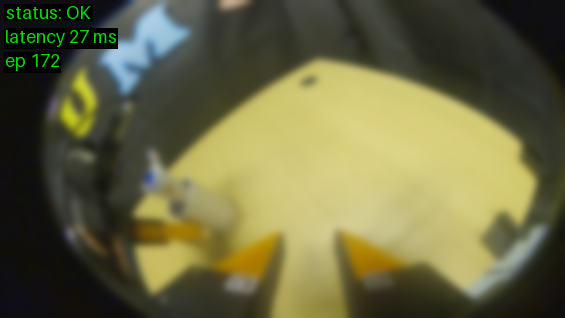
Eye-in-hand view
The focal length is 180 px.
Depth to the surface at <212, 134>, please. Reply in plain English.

The z-distance from the camera to the surface at <212, 134> is 20.7 inches.

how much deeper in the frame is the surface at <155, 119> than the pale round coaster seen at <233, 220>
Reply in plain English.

Along the optical axis, the surface at <155, 119> is offset behind the pale round coaster seen at <233, 220> by 9.4 inches.

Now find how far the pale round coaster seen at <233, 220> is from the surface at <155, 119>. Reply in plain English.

A string stretched from the surface at <155, 119> to the pale round coaster seen at <233, 220> would measure 20.8 inches.

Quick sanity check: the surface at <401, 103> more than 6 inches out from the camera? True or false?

True

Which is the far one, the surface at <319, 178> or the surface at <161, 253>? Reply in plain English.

When the surface at <319, 178> and the surface at <161, 253> are compared by camera distance, the farther is the surface at <161, 253>.

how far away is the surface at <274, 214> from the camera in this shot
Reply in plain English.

The range from the camera to the surface at <274, 214> is 10.0 inches.

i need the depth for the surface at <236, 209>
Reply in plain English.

Relative to the camera, the surface at <236, 209> sits at a depth of 11.1 inches.

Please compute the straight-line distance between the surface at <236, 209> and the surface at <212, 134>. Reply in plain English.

The distance separating the surface at <236, 209> and the surface at <212, 134> is roughly 13.2 inches.

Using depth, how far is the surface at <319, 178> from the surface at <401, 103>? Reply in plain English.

The distance separating the surface at <319, 178> and the surface at <401, 103> is roughly 8.9 inches.

